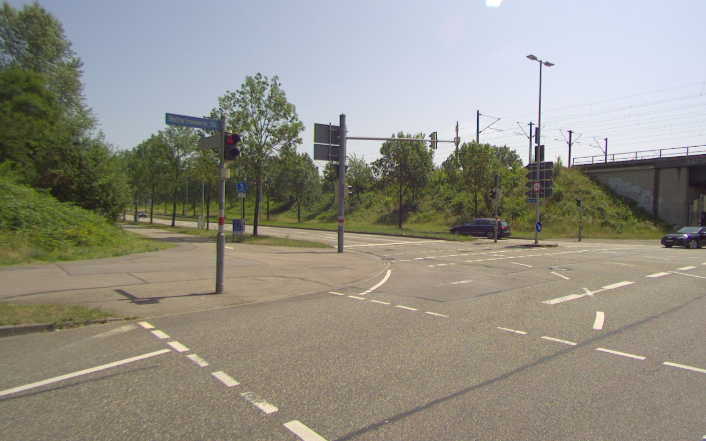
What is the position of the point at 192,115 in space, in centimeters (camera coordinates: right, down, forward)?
(-310, -196, 856)

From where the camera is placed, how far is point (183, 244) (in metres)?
20.0

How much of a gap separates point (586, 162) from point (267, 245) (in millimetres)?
39326

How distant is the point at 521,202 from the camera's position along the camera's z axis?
43.0 metres

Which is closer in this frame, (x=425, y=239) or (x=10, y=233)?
(x=10, y=233)

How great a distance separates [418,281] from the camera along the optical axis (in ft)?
36.4

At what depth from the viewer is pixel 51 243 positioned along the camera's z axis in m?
15.4

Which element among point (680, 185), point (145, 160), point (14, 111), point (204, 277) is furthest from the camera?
point (145, 160)

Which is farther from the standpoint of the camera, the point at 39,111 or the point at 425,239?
the point at 39,111

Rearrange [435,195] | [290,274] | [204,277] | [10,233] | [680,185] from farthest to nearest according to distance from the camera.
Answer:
[435,195]
[680,185]
[10,233]
[290,274]
[204,277]

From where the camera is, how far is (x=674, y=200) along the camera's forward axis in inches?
1529

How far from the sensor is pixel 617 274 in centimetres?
1205

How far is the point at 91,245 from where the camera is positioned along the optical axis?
17.0 metres

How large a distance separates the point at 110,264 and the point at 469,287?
30.7 ft

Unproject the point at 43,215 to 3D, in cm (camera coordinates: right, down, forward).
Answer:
(-1183, -17, 1708)

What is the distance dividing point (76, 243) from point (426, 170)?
34914mm

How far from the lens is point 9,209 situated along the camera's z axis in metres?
16.1

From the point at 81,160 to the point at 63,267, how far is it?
17.8 meters

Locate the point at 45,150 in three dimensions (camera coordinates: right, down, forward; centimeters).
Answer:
(-1988, -440, 2893)

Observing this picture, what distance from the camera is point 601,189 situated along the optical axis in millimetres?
41440

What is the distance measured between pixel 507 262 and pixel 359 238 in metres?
15.3

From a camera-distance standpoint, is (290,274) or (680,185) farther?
(680,185)

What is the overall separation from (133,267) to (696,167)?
153ft
